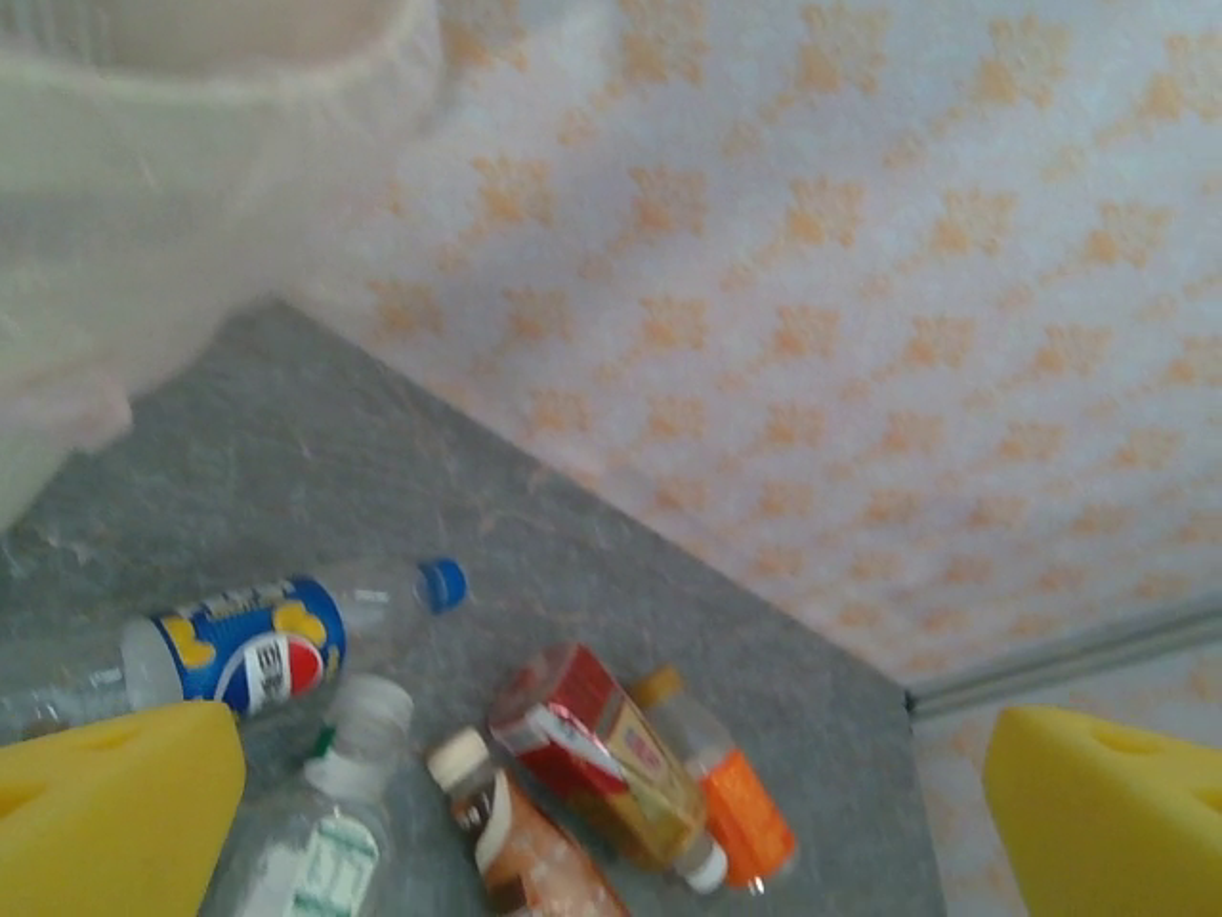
if the fingers only open to 10 cm, is the red-and-orange label too wide for them?
=> nope
Which side of the bottle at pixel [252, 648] is the red-and-orange label on in the image, left or right?
=> right
Against the red-and-orange label, is the bottle farther from or nearer to the camera? Reply farther or closer.
=> closer
